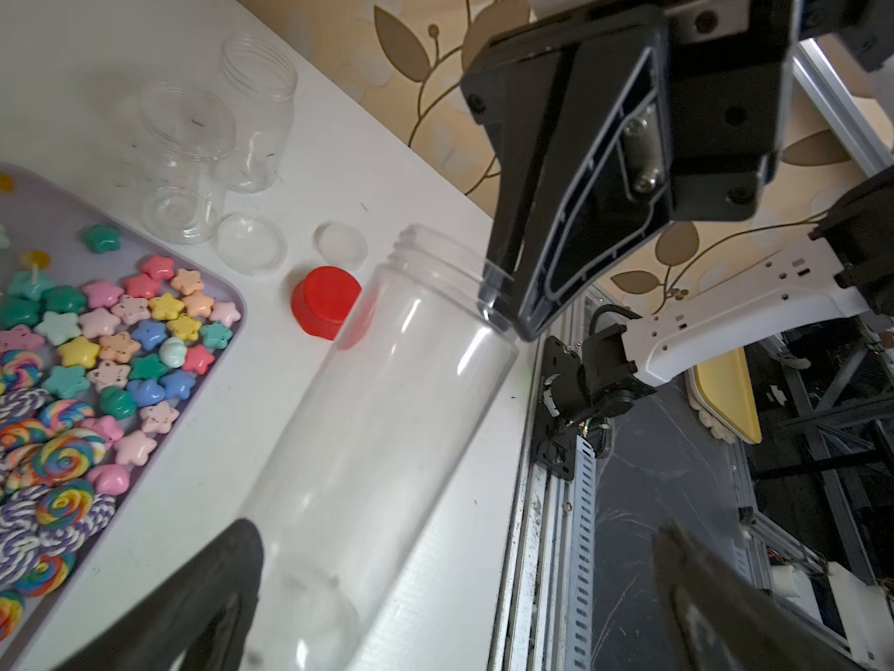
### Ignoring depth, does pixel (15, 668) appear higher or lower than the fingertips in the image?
lower

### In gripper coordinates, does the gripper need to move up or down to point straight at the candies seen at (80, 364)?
down

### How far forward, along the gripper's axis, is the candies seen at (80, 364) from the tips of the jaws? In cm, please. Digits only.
17.5

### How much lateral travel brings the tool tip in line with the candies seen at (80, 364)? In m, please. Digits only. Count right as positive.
-0.271

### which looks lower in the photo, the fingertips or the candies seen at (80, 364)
the fingertips

